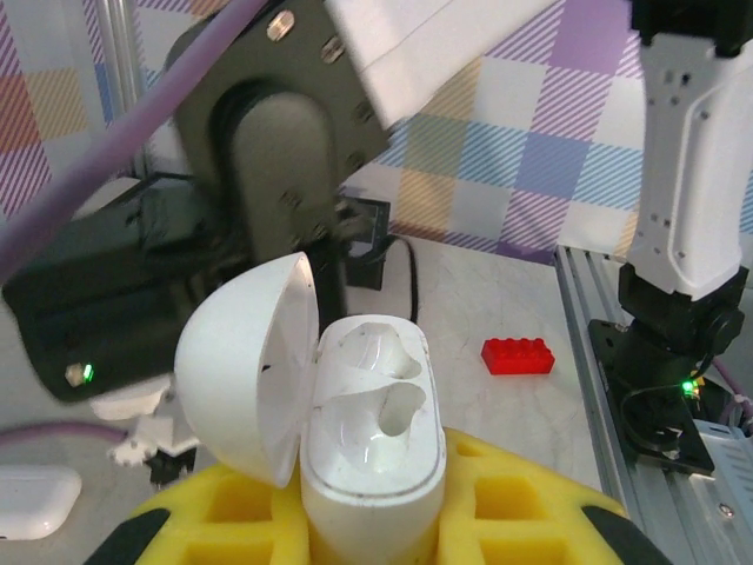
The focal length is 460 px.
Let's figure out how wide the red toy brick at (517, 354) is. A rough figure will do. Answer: 4 cm
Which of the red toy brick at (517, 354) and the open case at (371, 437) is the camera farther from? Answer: The red toy brick
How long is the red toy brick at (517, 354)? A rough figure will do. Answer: 7 cm
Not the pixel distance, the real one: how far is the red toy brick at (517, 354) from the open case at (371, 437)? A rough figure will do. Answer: 42 cm
